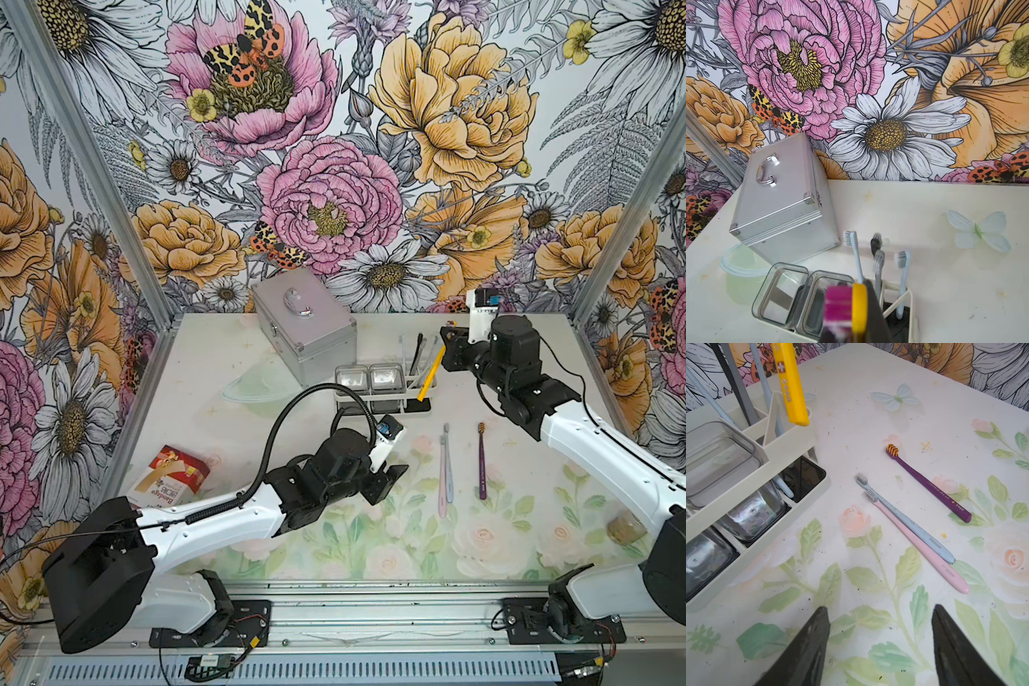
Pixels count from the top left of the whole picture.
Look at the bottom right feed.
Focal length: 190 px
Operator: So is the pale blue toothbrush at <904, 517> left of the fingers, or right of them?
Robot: Right.
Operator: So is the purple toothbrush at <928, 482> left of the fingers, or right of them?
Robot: Right.
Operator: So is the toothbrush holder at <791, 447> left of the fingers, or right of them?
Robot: Left.
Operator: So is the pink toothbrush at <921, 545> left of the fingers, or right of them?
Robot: Right.
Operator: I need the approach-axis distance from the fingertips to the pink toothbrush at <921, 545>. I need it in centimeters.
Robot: 14.9 centimeters.
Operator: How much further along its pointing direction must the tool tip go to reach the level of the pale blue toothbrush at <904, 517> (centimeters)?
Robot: 18.4 centimeters.
